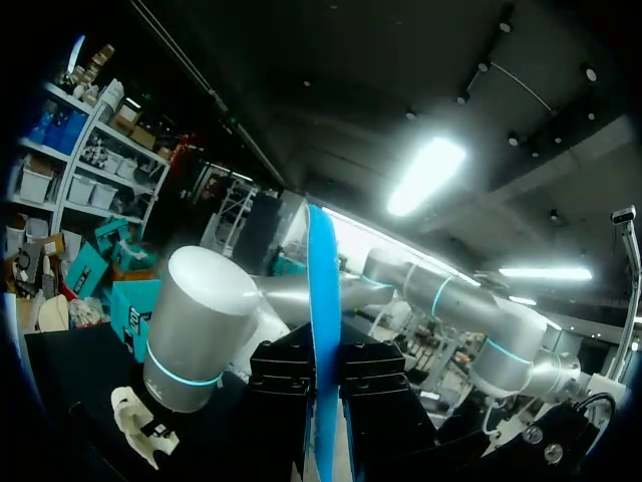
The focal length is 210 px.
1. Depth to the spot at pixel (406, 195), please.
Depth: 3.05 metres.
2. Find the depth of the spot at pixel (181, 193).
I'd say 2.36 metres.
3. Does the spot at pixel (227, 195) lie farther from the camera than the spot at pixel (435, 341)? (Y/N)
Y
